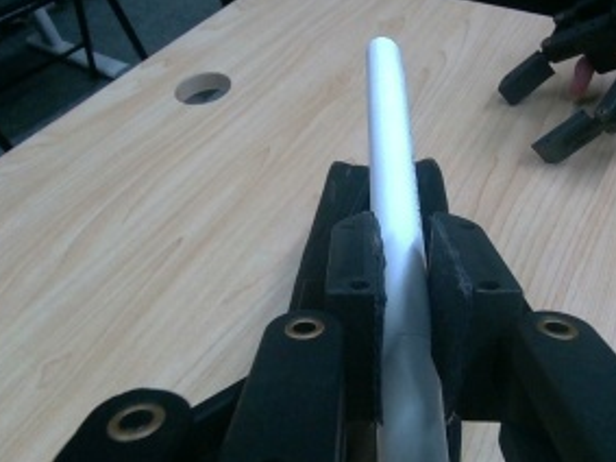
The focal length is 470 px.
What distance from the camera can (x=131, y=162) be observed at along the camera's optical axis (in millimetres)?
375

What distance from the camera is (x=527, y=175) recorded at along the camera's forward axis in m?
0.316

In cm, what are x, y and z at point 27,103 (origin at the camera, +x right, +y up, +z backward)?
(-86.8, 39.6, -157.3)

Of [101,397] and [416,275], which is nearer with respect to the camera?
[416,275]

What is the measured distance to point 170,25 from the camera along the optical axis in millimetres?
1847

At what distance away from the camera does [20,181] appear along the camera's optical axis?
0.375m

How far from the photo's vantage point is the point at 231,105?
40.9 cm

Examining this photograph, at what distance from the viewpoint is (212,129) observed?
390mm

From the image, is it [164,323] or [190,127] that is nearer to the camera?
[164,323]

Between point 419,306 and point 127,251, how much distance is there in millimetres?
259

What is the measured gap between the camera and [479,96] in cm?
37.8

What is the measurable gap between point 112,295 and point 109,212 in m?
0.072

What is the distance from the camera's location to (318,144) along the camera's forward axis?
36.3 centimetres

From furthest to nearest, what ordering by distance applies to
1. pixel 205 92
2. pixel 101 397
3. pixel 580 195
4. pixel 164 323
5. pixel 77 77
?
pixel 77 77, pixel 205 92, pixel 580 195, pixel 164 323, pixel 101 397

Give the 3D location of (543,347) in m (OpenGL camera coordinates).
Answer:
(0.034, -0.017, -0.064)

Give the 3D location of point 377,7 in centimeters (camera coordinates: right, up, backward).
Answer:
(7.4, 23.4, -49.4)

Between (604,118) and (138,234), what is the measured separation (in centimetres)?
31.0

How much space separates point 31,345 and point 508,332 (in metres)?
0.282

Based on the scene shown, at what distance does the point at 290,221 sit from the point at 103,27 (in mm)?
1881

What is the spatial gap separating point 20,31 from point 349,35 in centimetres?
182.7

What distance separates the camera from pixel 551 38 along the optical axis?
1.124ft

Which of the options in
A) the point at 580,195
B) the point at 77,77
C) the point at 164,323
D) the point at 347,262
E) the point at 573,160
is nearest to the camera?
the point at 347,262
